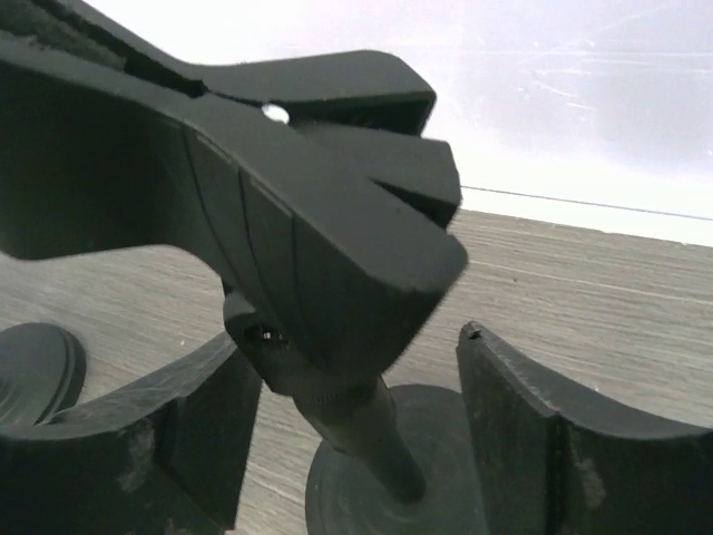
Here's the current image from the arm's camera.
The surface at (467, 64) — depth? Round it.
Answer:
0.30 metres.
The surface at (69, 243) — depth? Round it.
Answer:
0.07 metres.
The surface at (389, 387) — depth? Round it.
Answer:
0.27 metres.
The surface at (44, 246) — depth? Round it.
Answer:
0.07 metres.
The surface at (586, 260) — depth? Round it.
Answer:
0.29 metres.
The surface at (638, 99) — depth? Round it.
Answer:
0.27 metres.
